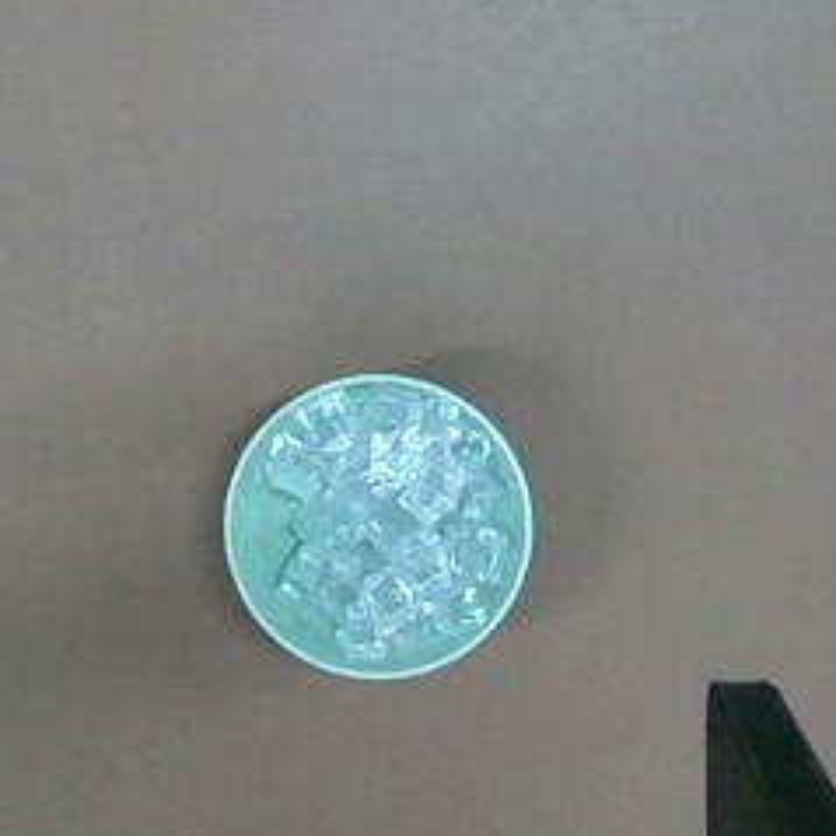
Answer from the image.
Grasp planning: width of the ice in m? Approximately 0.088 metres
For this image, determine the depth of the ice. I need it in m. Approximately 0.597 metres
